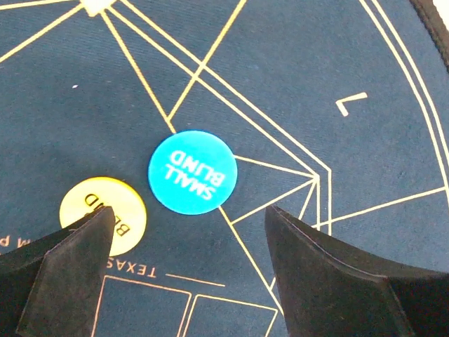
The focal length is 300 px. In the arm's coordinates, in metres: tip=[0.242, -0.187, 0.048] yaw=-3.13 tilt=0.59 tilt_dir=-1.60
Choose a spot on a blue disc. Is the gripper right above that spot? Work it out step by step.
Blue disc: at (193, 166)
Going straight down, the gripper lands at: (190, 191)
Error right in the picture ≈ 0.002 m
Error up in the picture ≈ 0.015 m
Picture right, in the arm's axes = (cos(yaw), sin(yaw)) = (cos(-3.13), sin(-3.13)) = (-1.000, -0.012)
Picture up, in the arm's axes = (-sin(yaw), cos(yaw)) = (0.012, -1.000)
Move = error right × picture right + error up × picture up = 0.002 × (-1.000, -0.012) + 0.015 × (0.012, -1.000) = (-0.002, -0.015) m
Target = tip + move = (0.242, -0.187) + (-0.002, -0.015) = (0.240, -0.202) m
Distance to move = √((-0.002)² + (-0.015)²) = 0.015 m
Lined up (within 0.02 m)? 0.015 < 0.02, so yes
